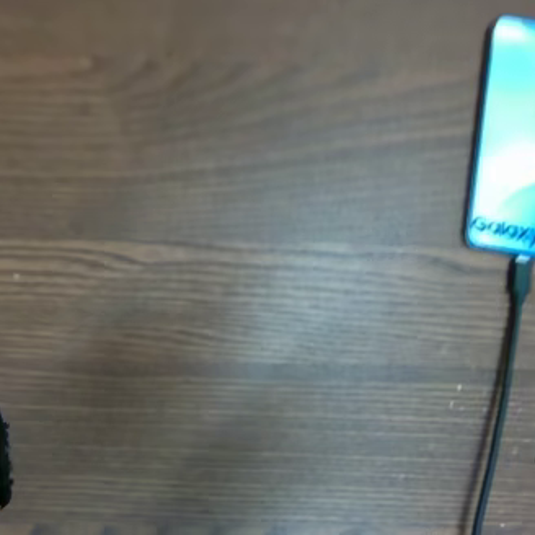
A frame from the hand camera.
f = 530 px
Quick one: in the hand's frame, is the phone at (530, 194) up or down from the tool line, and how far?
Down: 47 mm.
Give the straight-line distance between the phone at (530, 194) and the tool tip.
297 mm.
